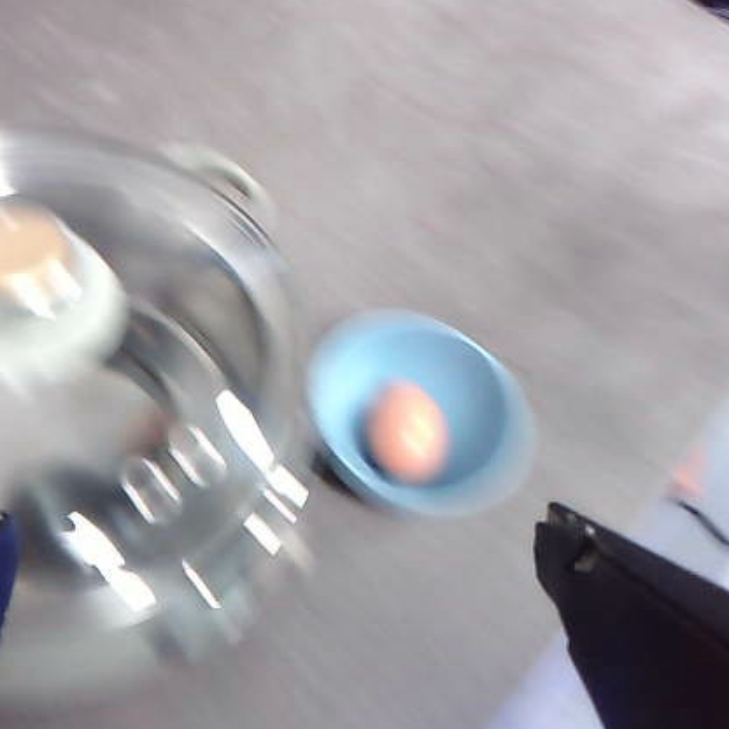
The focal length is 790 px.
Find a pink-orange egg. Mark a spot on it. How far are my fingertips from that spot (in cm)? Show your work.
Where the fingertips would meet: pixel (278, 533), depth ≈ 13.3 cm
Pink-orange egg: pixel (407, 430), depth ≈ 45.4 cm
Ahead = object depth - fingertip depth = 45.4 - 13.3 = 32.1 cm
Right of the fingertips ≈ 7.3 cm
Down from the fingertips ≈ 0.6 cm
Distance = sqrt(ahead^2 + right^2 + down^2) = sqrt(32.1^2 + 7.3^2 + 0.6^2) = 32.9 cm
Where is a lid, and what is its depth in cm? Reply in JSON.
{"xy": [23, 374], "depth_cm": 30.3}
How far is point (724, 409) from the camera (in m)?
0.544
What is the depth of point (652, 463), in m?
0.512
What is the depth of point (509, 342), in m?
0.546
